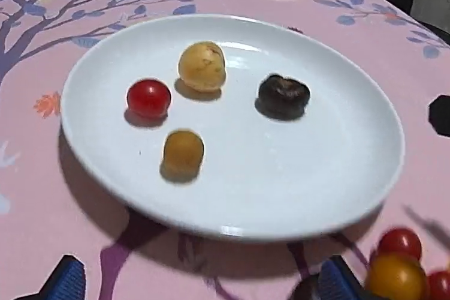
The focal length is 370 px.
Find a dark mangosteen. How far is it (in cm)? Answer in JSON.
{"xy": [283, 96], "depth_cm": 27.6}
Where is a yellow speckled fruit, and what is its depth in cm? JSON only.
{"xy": [201, 67], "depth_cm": 27.7}
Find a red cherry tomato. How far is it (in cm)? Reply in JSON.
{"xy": [148, 99], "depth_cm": 25.4}
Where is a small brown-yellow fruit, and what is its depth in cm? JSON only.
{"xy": [183, 154], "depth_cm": 22.2}
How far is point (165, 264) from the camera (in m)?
0.202
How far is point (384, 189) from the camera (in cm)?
20.6
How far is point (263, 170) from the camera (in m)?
0.249
